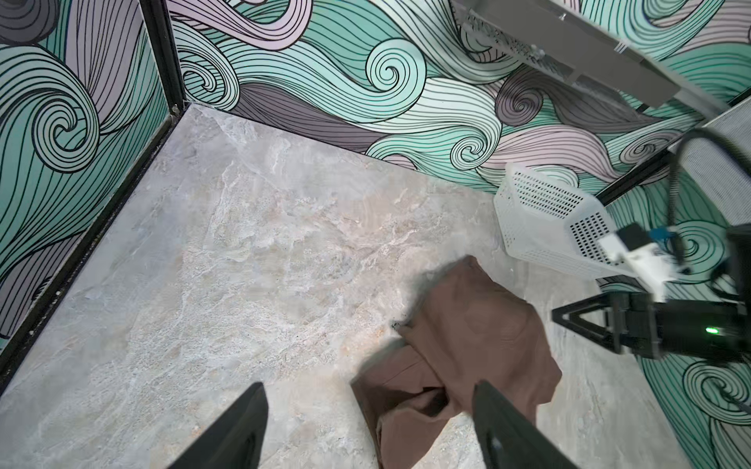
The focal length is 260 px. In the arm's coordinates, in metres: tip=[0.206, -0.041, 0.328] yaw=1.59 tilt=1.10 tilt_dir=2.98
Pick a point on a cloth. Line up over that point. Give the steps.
Cloth: pixel (473, 334)
Spot straight below the gripper: (287, 424)
Offset right in the picture ≈ 0.273 m
Offset up in the picture ≈ 0.115 m
Picture right, in the arm's axes = (cos(yaw), sin(yaw)) = (cos(1.59), sin(1.59)) = (-0.019, 1.000)
Picture up, in the arm's axes = (-sin(yaw), cos(yaw)) = (-1.000, -0.019)
Move = offset right * picture right + offset up * picture up = 0.273 * (-0.019, 1.000) + 0.115 * (-1.000, -0.019) = (-0.120, 0.271) m
New position = tip + move = (0.206, -0.041) + (-0.120, 0.271) = (0.086, 0.230) m
Distance to move = sqrt((-0.120)^2 + 0.271^2) = 0.296 m
Lined up before moving (within 0.02 m)? 0.296 >= 0.02, so no
